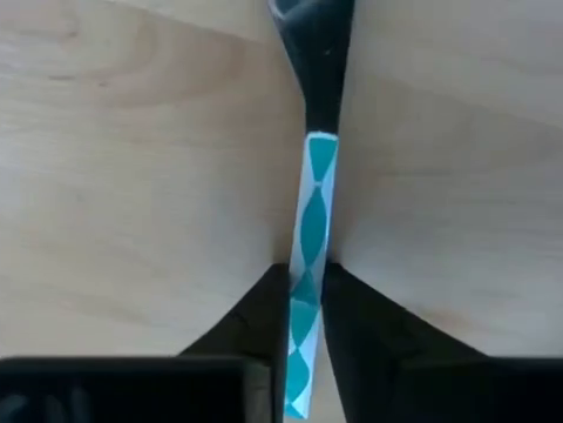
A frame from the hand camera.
what is distance between the spot at (189, 275) and the spot at (263, 338)
[A] 2.5in [B] 1.7in
[A]
Can you tell me which is farther away, the spot at (381, 230) or the spot at (189, 275)?
[A] the spot at (189, 275) [B] the spot at (381, 230)
[A]
How far is the spot at (104, 31) from where the picture was taken?
[A] 4.2in [B] 6.0in [C] 2.9in
[C]
How far off is the spot at (180, 302) from whoever took this picture?
[A] 5.2in [B] 7.8in
[A]
Checking: how far is the spot at (263, 338) from my camera right now?
[A] 2.5in [B] 1.5in
[A]
Based on this photo, what's the distance between the spot at (463, 244) and the spot at (381, 230)?
0.9in
